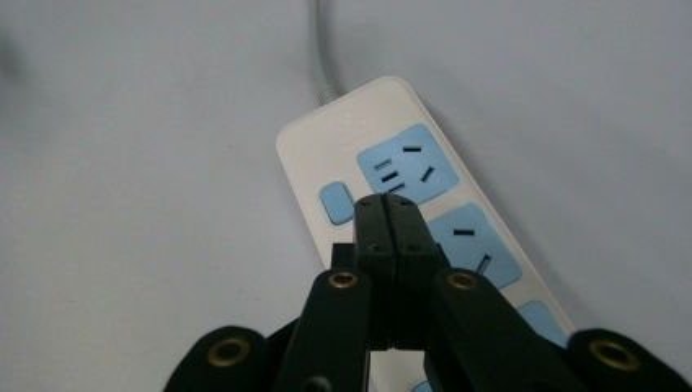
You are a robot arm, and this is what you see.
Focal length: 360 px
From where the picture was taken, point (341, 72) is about 0.212 meters away.
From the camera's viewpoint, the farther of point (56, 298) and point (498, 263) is point (56, 298).
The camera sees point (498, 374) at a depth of 0.048 meters.
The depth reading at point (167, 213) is 0.202 meters.
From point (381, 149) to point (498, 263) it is 0.066 meters.
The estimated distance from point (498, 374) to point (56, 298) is 0.238 meters.
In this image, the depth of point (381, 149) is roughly 0.156 meters.
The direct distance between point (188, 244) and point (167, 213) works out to 0.025 meters.
